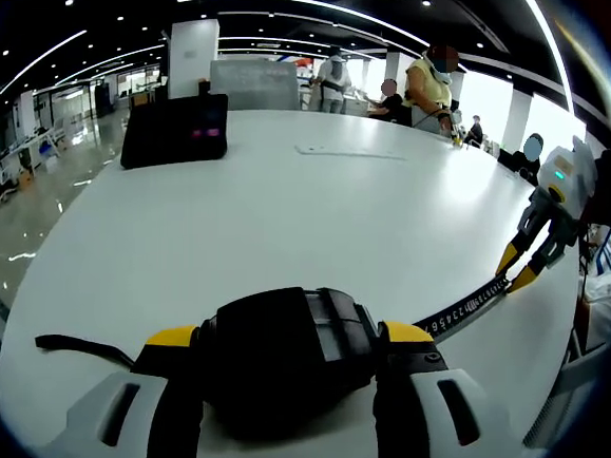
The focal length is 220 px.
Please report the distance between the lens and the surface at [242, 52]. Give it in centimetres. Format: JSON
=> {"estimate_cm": 484.8}
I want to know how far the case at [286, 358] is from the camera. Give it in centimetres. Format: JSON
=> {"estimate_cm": 6.4}
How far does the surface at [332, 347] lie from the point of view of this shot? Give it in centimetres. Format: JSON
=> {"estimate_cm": 6.6}
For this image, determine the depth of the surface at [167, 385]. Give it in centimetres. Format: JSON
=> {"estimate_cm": 5.0}
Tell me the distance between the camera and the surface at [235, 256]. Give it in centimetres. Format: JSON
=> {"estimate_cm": 20.6}
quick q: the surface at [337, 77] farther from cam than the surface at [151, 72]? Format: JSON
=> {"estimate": false}
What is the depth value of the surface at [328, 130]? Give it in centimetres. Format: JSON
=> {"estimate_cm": 67.6}
